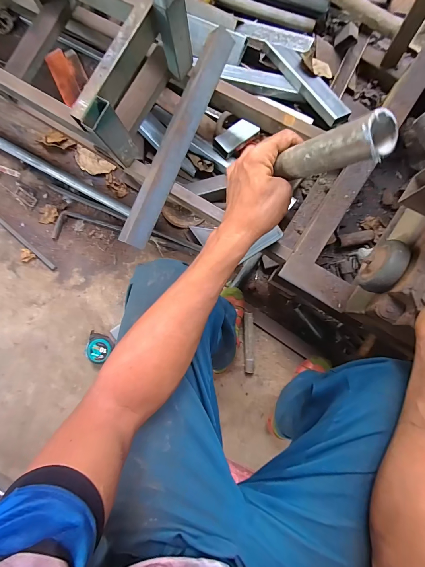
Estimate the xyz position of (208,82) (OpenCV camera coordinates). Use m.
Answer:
(-0.015, -0.472, 0.658)

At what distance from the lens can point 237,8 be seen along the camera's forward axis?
904mm

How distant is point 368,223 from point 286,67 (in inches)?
19.97

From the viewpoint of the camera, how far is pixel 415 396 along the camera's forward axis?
1.050 ft

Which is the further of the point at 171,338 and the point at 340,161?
the point at 171,338

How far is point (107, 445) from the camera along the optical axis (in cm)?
27.3

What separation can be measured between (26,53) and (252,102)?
0.573 m

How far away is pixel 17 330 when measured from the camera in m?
0.870

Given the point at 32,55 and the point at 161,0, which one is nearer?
the point at 161,0

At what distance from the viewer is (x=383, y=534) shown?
0.310 m

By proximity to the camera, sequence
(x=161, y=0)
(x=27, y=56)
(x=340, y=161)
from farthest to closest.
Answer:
1. (x=27, y=56)
2. (x=161, y=0)
3. (x=340, y=161)

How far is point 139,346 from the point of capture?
0.310 meters

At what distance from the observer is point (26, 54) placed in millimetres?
661

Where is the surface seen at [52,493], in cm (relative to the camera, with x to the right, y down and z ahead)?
(-12.8, 16.5, 21.8)

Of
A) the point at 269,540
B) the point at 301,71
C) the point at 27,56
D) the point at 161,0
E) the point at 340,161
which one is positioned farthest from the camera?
the point at 301,71

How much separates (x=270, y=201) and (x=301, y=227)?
426 millimetres

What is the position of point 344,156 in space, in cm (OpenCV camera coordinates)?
(10.8, -10.6, 24.4)

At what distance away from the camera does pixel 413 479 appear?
300mm

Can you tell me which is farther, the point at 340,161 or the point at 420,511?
the point at 420,511

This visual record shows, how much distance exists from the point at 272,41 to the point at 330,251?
64.1 centimetres

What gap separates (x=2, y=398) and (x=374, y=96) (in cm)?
144.5

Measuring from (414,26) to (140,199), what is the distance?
0.756 metres

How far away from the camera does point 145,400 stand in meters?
0.319
